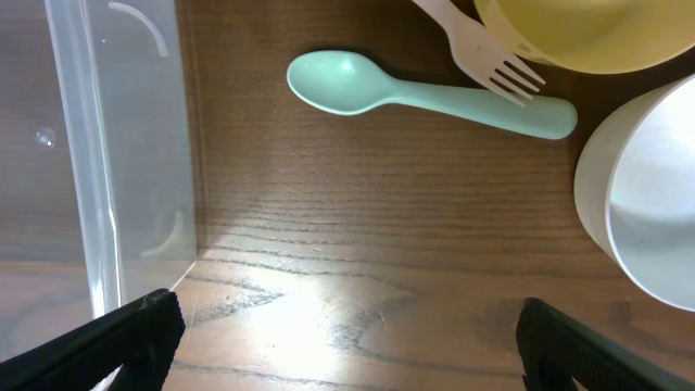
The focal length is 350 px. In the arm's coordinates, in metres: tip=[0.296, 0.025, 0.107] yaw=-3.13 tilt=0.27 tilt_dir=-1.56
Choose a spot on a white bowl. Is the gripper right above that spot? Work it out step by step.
White bowl: pixel (635, 167)
Going straight down, the gripper lands at: (345, 219)
Error right in the image ≈ 0.167 m
Error up in the image ≈ 0.033 m
Image right, in the arm's axes = (cos(yaw), sin(yaw)) = (cos(-3.13), sin(-3.13)) = (-1.000, -0.012)
Image up, in the arm's axes = (-sin(yaw), cos(yaw)) = (0.012, -1.000)
Move = error right * image right + error up * image up = 0.167 * (-1.000, -0.012) + 0.033 * (0.012, -1.000) = (-0.167, -0.035) m
New position = tip + move = (0.296, 0.025) + (-0.167, -0.035) = (0.129, -0.010) m
Distance to move = sqrt((-0.167)^2 + (-0.035)^2) = 0.171 m
Lined up (within 0.02 m)? 0.171 >= 0.02, so no
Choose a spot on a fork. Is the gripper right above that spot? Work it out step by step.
Fork: pixel (483, 59)
Going straight down, the gripper lands at: (345, 219)
Error right in the image ≈ 0.074 m
Error up in the image ≈ 0.091 m
Image right, in the arm's axes = (cos(yaw), sin(yaw)) = (cos(-3.13), sin(-3.13)) = (-1.000, -0.012)
Image up, in the arm's axes = (-sin(yaw), cos(yaw)) = (0.012, -1.000)
Move = error right * image right + error up * image up = 0.074 * (-1.000, -0.012) + 0.091 * (0.012, -1.000) = (-0.073, -0.092) m
New position = tip + move = (0.296, 0.025) + (-0.073, -0.092) = (0.223, -0.067) m
Distance to move = sqrt((-0.073)^2 + (-0.092)^2) = 0.117 m
Lined up (within 0.02 m)? 0.117 >= 0.02, so no
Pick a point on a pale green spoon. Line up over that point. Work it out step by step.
Pale green spoon: pixel (339, 82)
Going straight down, the gripper lands at: (345, 219)
Error right in the image ≈ -0.004 m
Error up in the image ≈ 0.079 m
Image right, in the arm's axes = (cos(yaw), sin(yaw)) = (cos(-3.13), sin(-3.13)) = (-1.000, -0.012)
Image up, in the arm's axes = (-sin(yaw), cos(yaw)) = (0.012, -1.000)
Move = error right * image right + error up * image up = -0.004 * (-1.000, -0.012) + 0.079 * (0.012, -1.000) = (0.005, -0.079) m
New position = tip + move = (0.296, 0.025) + (0.005, -0.079) = (0.301, -0.054) m
Distance to move = sqrt(0.005^2 + (-0.079)^2) = 0.079 m
Already lined up (within 0.02 m)? 0.079 >= 0.02, so no
